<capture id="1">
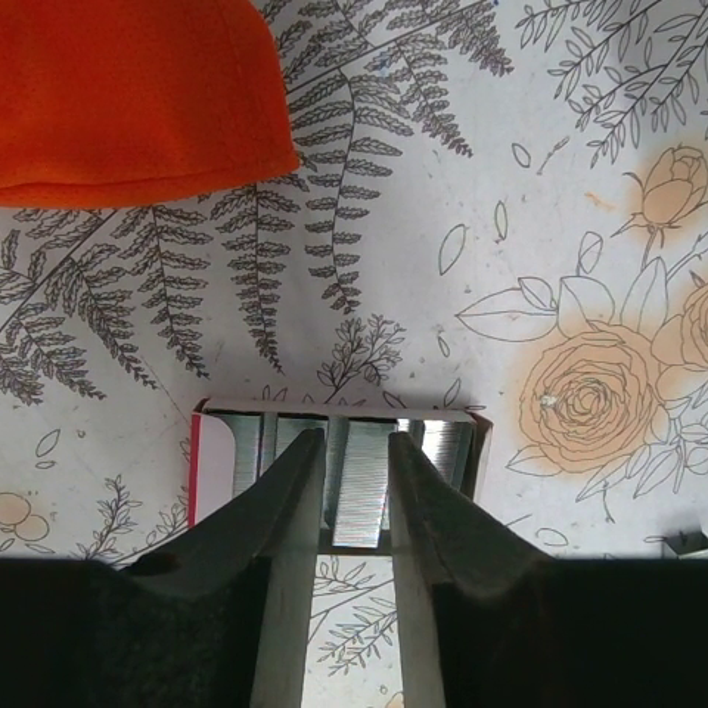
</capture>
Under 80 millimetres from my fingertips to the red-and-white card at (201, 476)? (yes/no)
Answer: yes
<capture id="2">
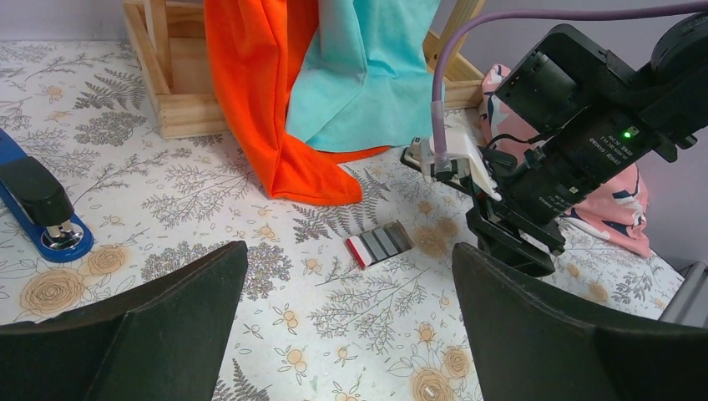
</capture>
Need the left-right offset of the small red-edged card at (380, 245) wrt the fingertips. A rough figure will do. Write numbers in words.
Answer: right twenty-nine millimetres
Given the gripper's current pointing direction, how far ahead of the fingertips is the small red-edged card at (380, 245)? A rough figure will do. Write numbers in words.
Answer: one hundred forty-three millimetres
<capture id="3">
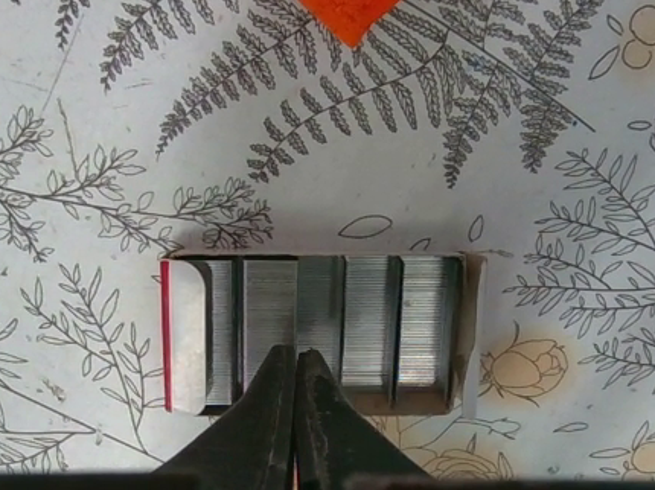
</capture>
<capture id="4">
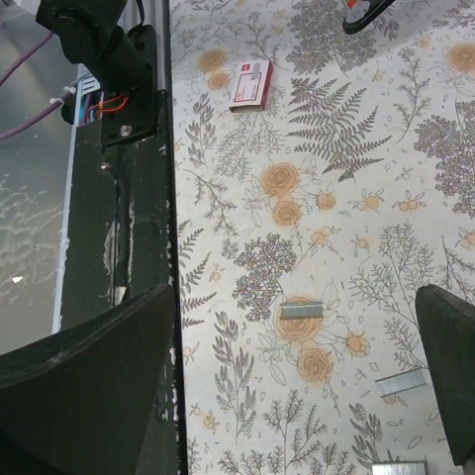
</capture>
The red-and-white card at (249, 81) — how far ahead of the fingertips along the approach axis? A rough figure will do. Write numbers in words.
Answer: three hundred seventy-four millimetres
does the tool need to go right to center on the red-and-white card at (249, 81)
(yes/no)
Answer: no
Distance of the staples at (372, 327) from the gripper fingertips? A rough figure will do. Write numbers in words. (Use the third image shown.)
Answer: nineteen millimetres
